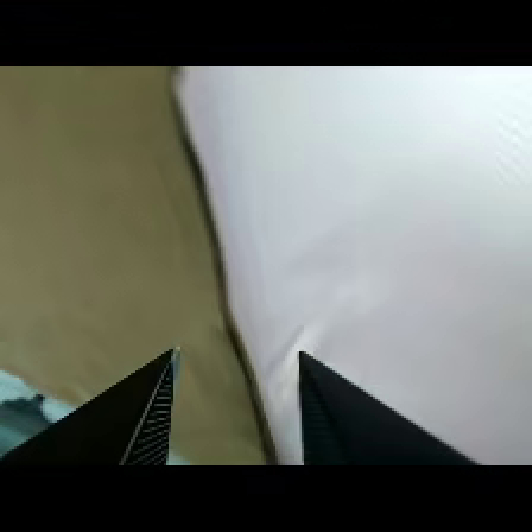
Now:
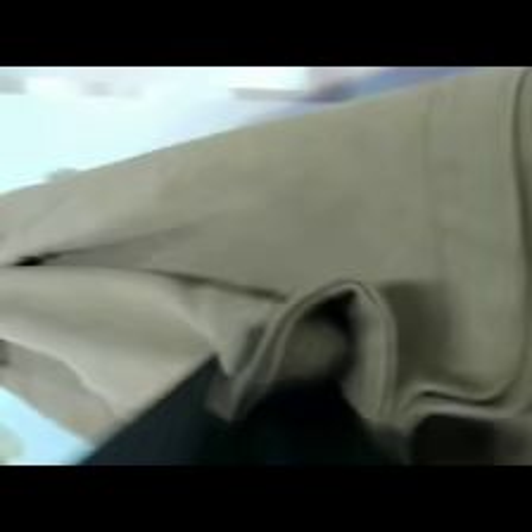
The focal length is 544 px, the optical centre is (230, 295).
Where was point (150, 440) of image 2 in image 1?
on the gripper
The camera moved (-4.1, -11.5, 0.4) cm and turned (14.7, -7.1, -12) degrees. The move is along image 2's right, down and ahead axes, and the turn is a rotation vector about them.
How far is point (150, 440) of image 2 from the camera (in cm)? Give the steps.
Same point in image 1: it moves with the camera, so can't triangulate
Depth ≈ 13.2 cm
